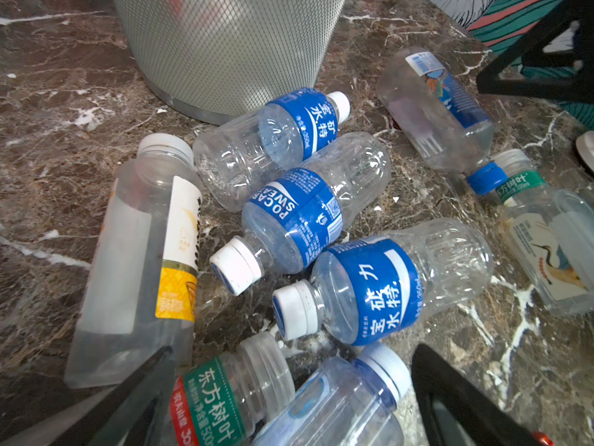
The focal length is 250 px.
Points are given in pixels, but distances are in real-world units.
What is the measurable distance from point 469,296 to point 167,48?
30.4 centimetres

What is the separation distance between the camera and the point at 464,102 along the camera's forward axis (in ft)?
0.88

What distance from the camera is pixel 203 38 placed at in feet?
0.62

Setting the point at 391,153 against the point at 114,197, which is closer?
the point at 114,197

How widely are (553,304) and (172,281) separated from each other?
329mm

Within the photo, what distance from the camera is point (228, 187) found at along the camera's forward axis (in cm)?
18.0

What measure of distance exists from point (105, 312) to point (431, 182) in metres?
0.32

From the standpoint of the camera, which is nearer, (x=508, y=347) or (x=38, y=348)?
(x=38, y=348)

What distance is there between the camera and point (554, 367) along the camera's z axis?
9.05 inches

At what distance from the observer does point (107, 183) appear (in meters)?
0.21

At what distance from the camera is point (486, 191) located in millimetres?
272

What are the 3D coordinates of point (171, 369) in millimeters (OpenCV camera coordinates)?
(-46, 50, 92)

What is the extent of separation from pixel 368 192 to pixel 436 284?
0.08 m

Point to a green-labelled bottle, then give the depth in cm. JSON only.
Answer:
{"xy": [227, 398], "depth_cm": 12.3}

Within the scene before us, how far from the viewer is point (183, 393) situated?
122mm

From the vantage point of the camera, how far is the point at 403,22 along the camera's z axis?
1.570 ft

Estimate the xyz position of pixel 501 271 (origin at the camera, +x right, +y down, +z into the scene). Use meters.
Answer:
(0.211, 0.046, 0.264)
